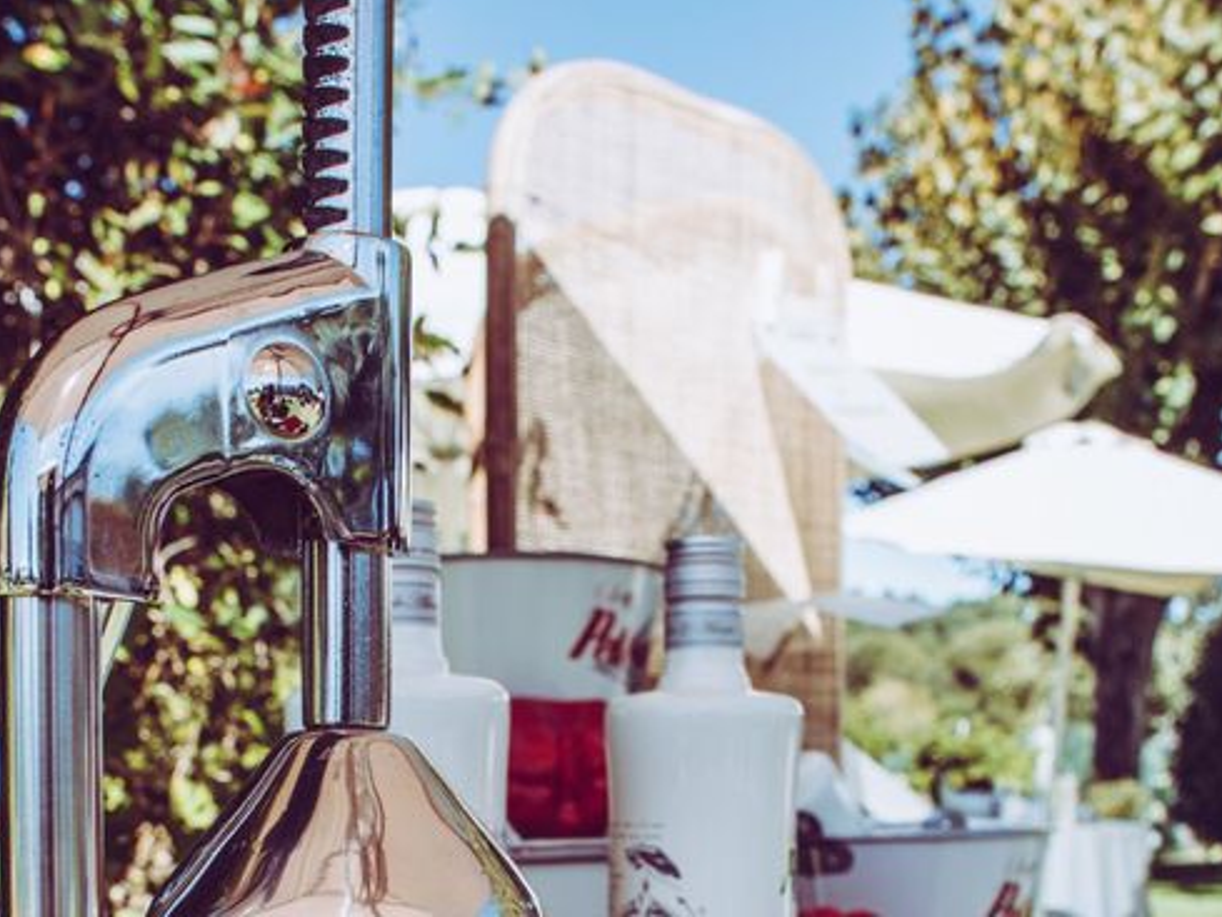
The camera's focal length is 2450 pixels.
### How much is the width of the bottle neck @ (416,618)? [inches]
1.1 inches.

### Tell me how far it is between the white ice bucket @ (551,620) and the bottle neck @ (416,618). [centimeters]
20.0 centimeters.

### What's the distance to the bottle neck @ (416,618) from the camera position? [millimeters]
1490 millimeters.

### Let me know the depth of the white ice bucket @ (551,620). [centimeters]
167.0 centimeters.

